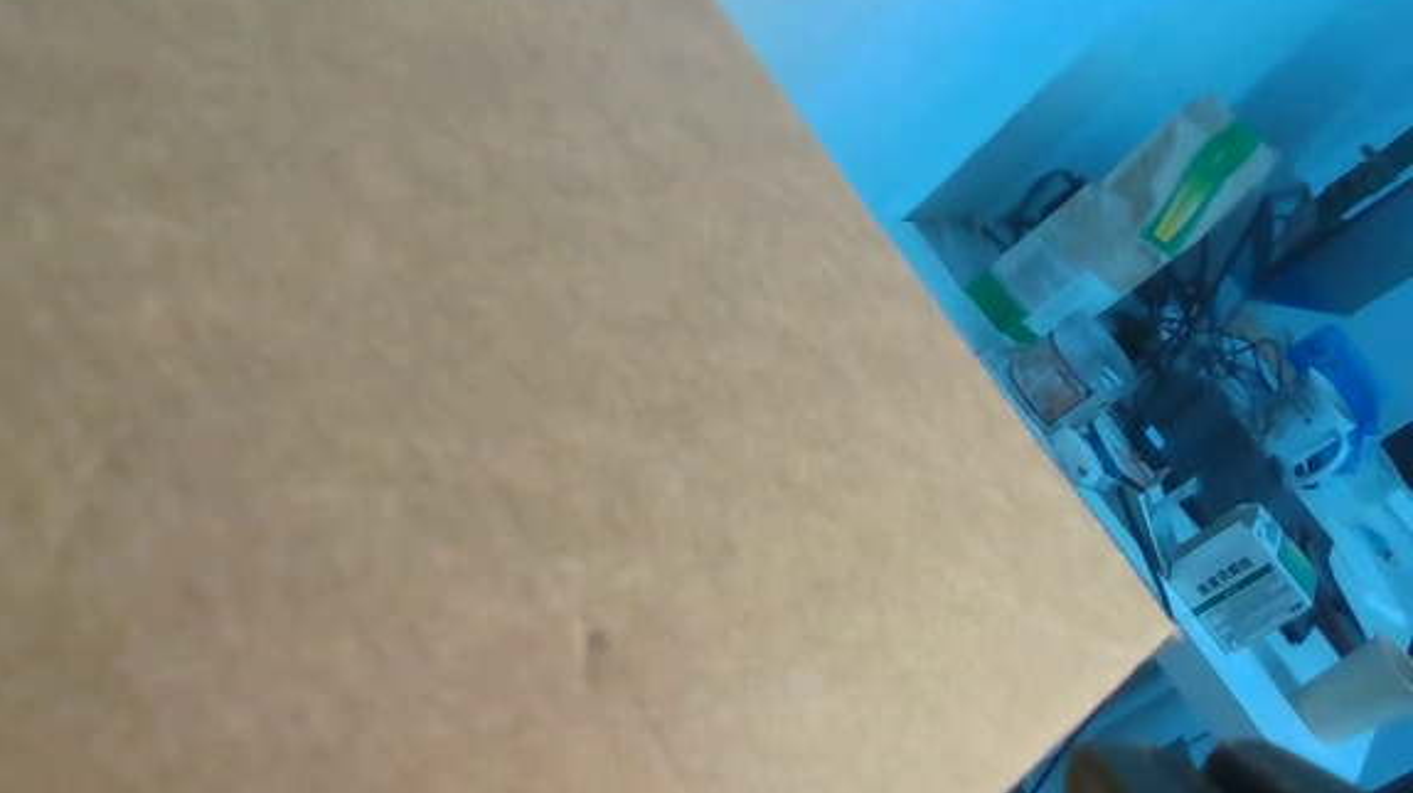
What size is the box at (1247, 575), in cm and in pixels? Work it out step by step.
Real size ≈ 9.2 cm
Endpoints: (1195, 613), (1294, 543)
Size in the image = √((1294 − 1195)² + (613 − 543)²) = 121 px
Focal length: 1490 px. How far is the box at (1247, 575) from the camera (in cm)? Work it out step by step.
Depth = focal length × real size ÷ size in the image = 1490 × 9.2 ÷ 121 = 113.3 cm
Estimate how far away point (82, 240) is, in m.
0.099
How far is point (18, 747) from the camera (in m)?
0.074
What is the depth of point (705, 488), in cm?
13.4
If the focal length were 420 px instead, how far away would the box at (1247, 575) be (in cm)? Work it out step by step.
Depth = focal length × real size ÷ size in the image = 420 × 9.2 ÷ 121 = 31.9 cm
